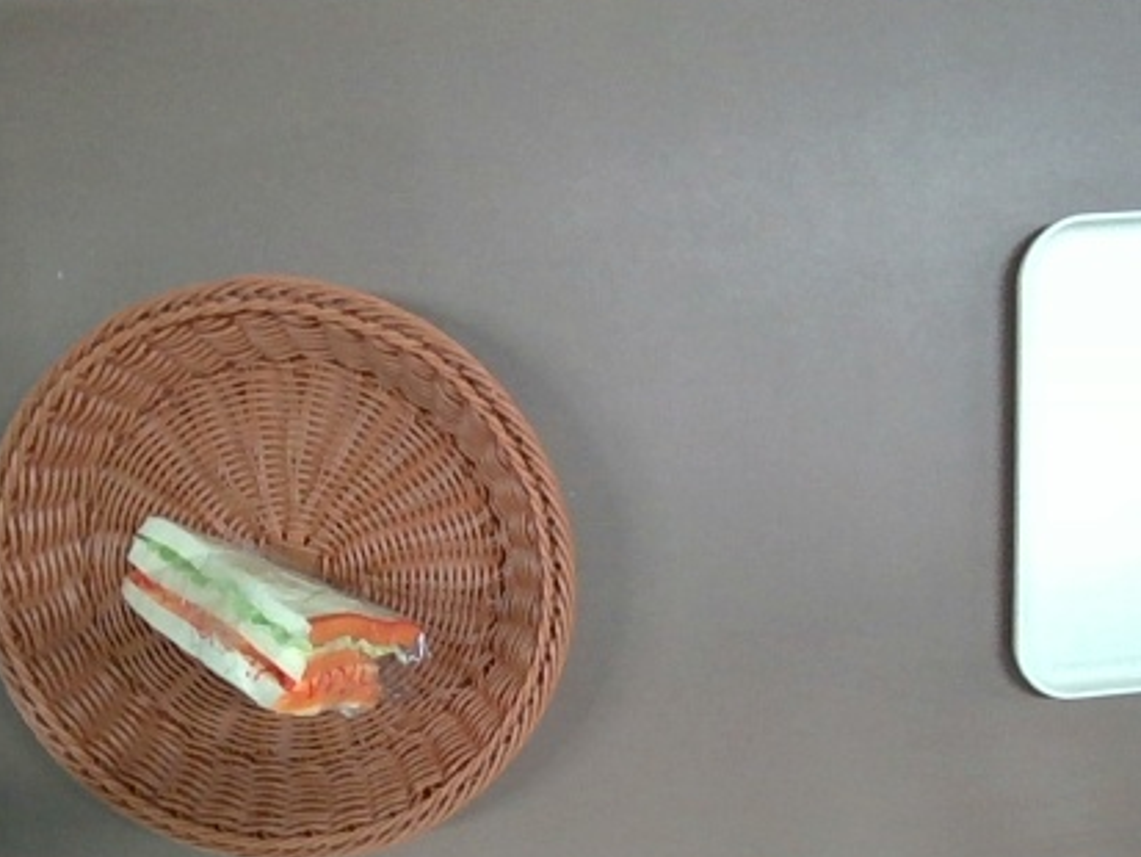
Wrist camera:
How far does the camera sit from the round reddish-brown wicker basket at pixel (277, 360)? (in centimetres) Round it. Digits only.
55
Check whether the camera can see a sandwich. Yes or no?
Yes.
